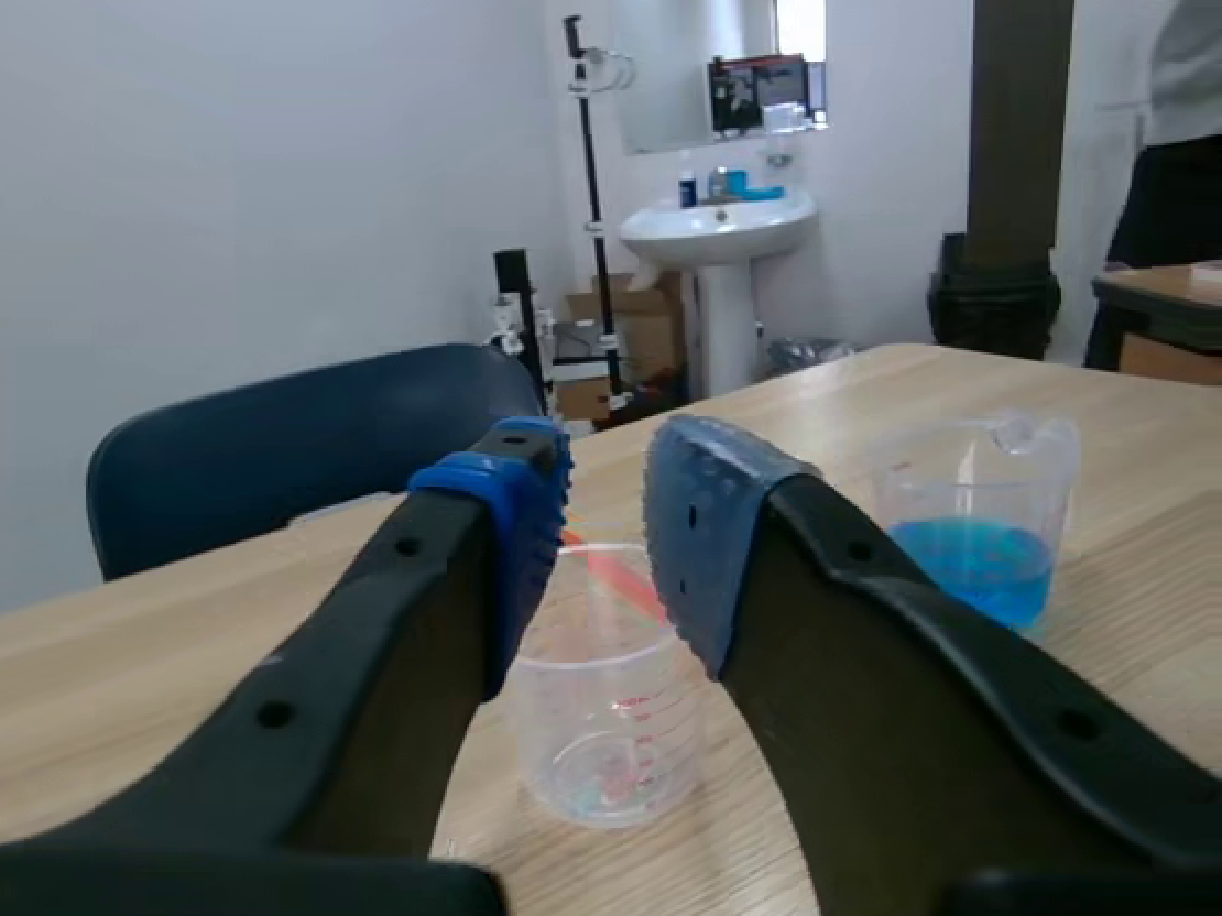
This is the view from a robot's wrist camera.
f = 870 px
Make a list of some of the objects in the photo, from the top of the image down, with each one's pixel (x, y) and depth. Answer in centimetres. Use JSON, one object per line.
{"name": "white pedestal sink", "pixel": [718, 243], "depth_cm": 232.6}
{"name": "black trash bin", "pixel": [1011, 311], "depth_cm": 222.0}
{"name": "cardboard box", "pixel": [652, 320], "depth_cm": 266.1}
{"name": "black tripod stand", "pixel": [608, 342], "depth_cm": 195.3}
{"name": "cardboard box", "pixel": [586, 399], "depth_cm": 254.9}
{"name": "dark blue chair", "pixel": [199, 476], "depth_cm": 77.1}
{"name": "clear plastic measuring cup", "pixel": [980, 505], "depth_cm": 39.2}
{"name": "clear plastic measuring cup", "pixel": [602, 692], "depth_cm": 29.6}

